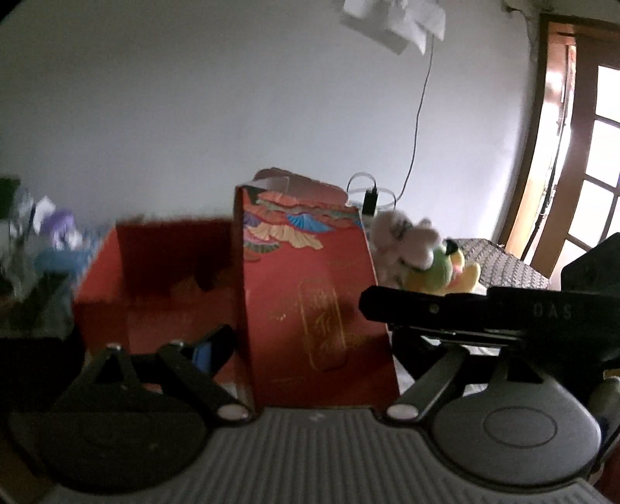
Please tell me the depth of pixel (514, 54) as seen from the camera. 35.1 in
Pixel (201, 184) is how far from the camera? 29.2 in
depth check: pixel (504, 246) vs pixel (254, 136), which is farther pixel (504, 246)
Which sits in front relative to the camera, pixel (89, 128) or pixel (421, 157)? pixel (89, 128)
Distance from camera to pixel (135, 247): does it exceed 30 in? no
